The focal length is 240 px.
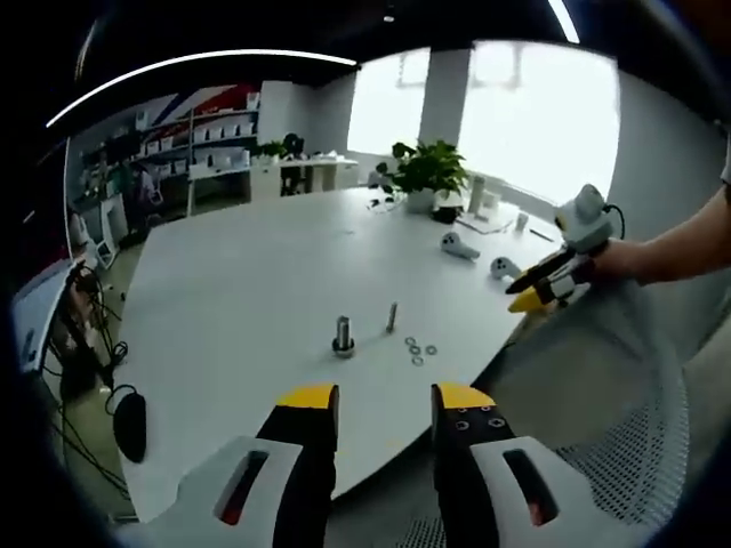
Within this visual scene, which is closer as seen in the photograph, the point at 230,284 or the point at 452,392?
the point at 452,392

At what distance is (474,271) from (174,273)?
0.85m

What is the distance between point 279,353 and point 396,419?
20.4cm

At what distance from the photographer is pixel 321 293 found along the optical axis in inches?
19.37

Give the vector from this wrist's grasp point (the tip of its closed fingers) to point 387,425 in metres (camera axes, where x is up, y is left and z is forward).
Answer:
(-0.137, -0.009, 0.145)

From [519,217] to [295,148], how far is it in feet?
11.80

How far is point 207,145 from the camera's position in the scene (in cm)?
348.4

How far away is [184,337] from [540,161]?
302.5 centimetres

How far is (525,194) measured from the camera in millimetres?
2250

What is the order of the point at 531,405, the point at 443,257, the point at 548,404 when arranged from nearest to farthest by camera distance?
the point at 548,404 → the point at 531,405 → the point at 443,257

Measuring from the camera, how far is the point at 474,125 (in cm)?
234.1

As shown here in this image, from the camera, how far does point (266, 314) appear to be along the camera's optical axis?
0.41 m

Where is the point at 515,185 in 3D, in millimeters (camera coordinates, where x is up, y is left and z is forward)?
(1068, -1521, 2322)

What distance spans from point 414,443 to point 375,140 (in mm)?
4306

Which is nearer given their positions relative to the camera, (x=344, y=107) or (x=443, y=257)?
(x=443, y=257)

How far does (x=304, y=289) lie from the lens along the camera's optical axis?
1.630 ft

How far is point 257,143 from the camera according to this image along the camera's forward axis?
4166 mm

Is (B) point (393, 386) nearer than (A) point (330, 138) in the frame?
Yes

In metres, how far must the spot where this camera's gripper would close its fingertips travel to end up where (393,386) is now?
0.23

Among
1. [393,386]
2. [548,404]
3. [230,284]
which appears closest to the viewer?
[548,404]

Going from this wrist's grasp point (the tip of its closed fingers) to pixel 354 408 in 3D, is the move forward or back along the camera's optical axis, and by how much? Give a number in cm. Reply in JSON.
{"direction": "forward", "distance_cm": 16.2}

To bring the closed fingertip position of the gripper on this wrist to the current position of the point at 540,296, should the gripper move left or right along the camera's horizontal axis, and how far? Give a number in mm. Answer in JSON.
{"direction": "right", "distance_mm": 206}

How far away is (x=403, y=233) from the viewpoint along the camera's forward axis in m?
0.84

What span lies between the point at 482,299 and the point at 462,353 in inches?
7.81

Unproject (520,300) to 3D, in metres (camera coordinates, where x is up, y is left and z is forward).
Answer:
(-0.029, -0.182, 0.282)

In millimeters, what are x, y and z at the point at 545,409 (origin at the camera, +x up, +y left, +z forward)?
(-154, -193, 208)

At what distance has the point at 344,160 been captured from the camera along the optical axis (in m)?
3.44
